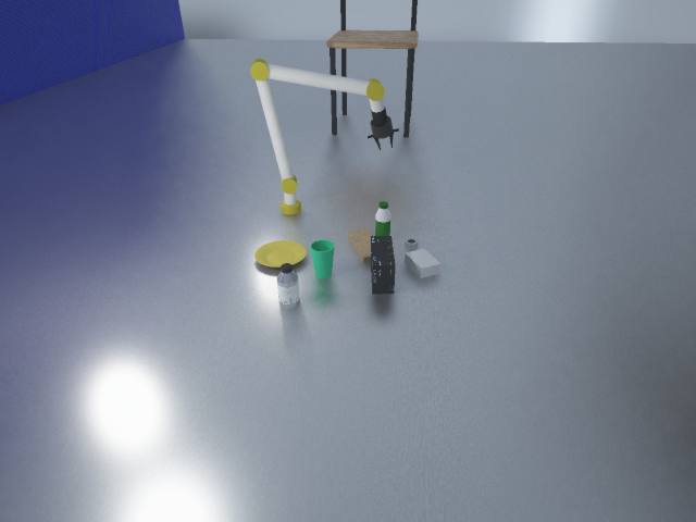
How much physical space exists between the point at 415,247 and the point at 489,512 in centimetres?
89.3

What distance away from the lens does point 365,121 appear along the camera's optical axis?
282.8cm

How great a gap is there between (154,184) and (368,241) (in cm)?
103.6

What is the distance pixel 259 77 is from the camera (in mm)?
1561

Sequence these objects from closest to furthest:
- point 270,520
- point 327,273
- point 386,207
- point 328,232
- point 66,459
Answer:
point 270,520 → point 66,459 → point 327,273 → point 386,207 → point 328,232

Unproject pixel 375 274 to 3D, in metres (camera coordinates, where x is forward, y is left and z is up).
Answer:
(1.362, -0.077, -0.038)

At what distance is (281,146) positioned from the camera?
169.7 centimetres

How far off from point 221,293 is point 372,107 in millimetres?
778

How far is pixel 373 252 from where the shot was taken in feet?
4.61

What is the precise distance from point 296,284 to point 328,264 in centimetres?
15.6

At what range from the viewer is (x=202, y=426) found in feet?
3.32

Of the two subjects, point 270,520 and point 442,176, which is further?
point 442,176

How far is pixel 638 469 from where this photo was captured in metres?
0.92

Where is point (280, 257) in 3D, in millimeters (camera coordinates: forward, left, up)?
(1564, 216, 12)

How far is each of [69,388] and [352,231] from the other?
0.94 metres

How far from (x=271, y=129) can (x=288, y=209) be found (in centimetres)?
29.3

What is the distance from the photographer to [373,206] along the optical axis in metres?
1.88

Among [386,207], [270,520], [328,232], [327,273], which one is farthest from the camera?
[328,232]

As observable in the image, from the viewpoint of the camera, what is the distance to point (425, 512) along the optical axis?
0.85 meters

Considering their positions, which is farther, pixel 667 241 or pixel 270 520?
pixel 667 241

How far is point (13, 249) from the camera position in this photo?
1.63 meters

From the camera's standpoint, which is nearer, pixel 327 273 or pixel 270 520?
pixel 270 520

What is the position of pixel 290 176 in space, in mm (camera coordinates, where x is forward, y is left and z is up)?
(1763, 204, 301)
